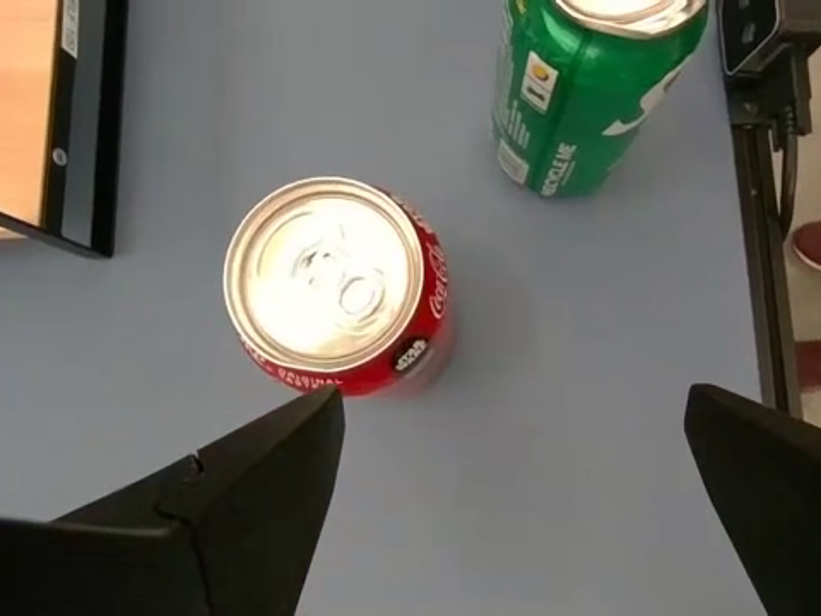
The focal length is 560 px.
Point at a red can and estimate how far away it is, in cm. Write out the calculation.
Pixel: (341, 286)
Edge pixels: (224, 286), (448, 286)
Size in pixels = 448 - 224 = 224 px
Real size: about 6.1 cm
Depth = focal length * real size / size in pixels = 560 * 6.1 / 224 = 15.2 cm
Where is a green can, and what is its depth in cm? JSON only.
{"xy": [585, 77], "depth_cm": 17.4}
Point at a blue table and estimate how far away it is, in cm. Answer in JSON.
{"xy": [599, 394], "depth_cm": 26.5}
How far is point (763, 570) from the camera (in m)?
0.08
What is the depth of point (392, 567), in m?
0.25
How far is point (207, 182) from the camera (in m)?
0.28
